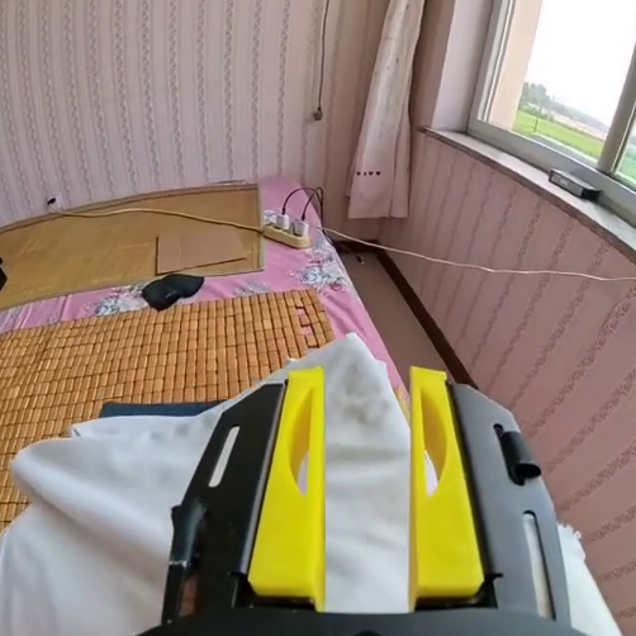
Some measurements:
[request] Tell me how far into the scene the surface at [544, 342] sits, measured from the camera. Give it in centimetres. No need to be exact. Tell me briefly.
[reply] The depth of the surface at [544, 342] is 85 cm.
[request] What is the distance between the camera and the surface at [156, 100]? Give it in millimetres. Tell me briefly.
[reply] Measured from the camera, the surface at [156, 100] is 1353 mm away.
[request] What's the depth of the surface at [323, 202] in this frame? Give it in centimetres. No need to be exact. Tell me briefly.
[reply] The surface at [323, 202] sits 181 cm from the camera.
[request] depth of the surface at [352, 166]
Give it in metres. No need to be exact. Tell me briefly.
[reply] The surface at [352, 166] sits 1.60 m from the camera.
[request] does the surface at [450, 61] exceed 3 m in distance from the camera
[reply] no
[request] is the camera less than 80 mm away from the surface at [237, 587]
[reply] yes
